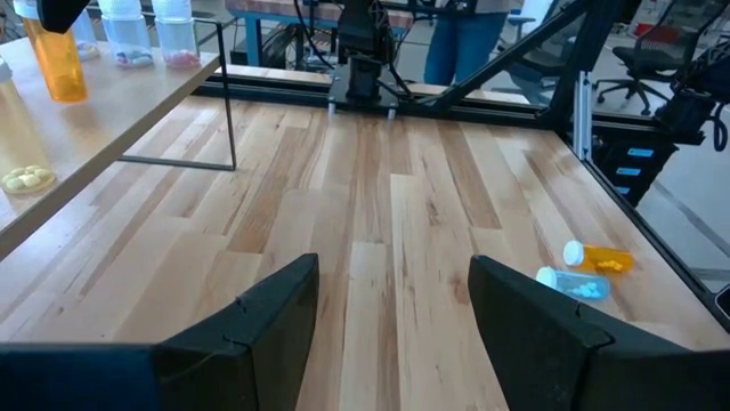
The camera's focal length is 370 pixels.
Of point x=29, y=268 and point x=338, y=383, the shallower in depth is point x=338, y=383.
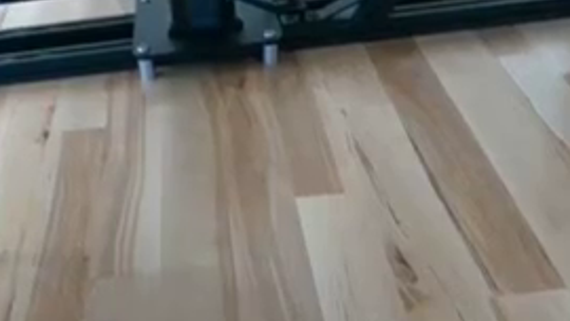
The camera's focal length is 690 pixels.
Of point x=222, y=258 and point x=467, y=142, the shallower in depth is point x=222, y=258.
